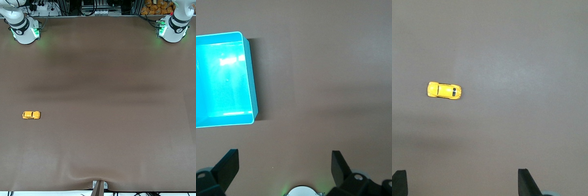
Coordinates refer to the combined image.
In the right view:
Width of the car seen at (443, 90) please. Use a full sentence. From the image, the width of the car seen at (443, 90) is estimated at 42 millimetres.
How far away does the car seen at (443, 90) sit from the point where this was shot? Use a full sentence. From the lens, the car seen at (443, 90) is about 570 millimetres away.
